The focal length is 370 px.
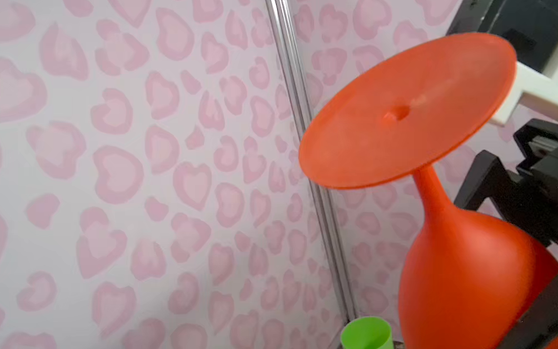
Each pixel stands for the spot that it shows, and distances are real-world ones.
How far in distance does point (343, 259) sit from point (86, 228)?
0.569 m

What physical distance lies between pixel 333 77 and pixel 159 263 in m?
0.464

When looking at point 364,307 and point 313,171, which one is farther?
point 364,307

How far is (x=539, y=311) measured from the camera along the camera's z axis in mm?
132

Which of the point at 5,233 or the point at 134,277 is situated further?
the point at 134,277

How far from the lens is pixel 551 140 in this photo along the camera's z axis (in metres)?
0.184

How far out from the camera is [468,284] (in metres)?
0.145

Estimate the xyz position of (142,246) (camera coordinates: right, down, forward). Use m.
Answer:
(-0.189, 0.096, 0.532)

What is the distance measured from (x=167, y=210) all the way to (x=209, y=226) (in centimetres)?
8.0

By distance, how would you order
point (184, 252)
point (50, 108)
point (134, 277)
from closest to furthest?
point (50, 108)
point (134, 277)
point (184, 252)

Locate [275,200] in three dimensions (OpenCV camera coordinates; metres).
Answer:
(-0.005, 0.052, 0.746)

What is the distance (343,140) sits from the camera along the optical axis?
5.26 inches

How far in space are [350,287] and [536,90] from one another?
32.43 inches

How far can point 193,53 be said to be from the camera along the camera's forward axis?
0.625 m

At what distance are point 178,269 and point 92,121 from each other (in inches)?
8.91

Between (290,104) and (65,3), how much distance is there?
0.424 meters

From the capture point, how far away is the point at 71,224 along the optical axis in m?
0.468

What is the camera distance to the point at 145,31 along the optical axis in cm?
56.6

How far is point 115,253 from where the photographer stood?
0.504 m

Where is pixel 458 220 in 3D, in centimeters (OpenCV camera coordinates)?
(7.4, 1.8, 14.7)

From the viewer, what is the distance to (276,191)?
0.748m

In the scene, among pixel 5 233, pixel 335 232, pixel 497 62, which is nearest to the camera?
pixel 497 62

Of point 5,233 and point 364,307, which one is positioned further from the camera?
point 364,307
